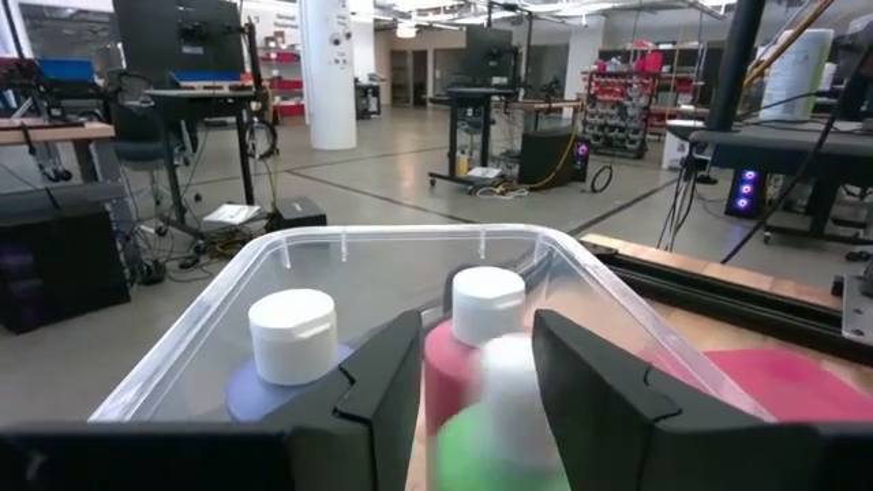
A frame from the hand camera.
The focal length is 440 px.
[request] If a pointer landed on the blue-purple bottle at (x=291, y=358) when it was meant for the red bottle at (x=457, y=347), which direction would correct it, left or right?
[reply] Right
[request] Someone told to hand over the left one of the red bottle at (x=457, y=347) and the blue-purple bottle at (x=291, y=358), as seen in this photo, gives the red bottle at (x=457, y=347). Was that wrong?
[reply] Yes
